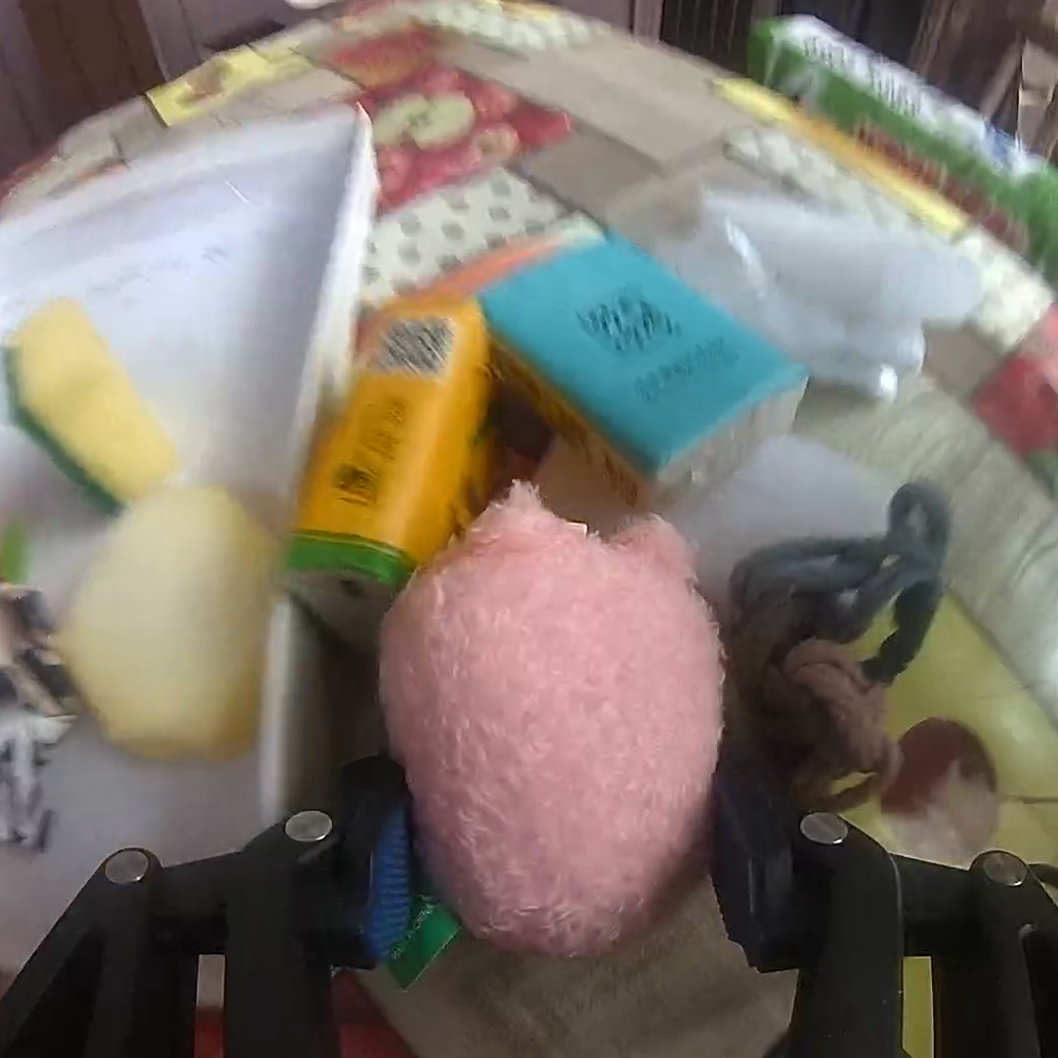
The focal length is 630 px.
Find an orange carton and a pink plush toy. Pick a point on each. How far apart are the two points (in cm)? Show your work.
Orange carton: at (396, 435), depth ≈ 11.5 cm
Pink plush toy: at (550, 722), depth ≈ 7.9 cm
Gap in the image plane ≈ 5.3 cm
Depth gap = 11.5 - 7.9 = 3.6 cm
Total distance = √(gap in the image plane² + depth gap²) = √(5.3² + 3.6²) = 6.4 cm
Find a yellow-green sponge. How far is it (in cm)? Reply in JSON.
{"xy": [84, 399], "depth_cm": 11.9}
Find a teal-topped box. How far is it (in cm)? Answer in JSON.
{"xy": [642, 353], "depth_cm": 13.1}
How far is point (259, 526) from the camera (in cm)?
13.8
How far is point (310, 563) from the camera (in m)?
0.104
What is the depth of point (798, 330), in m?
0.162
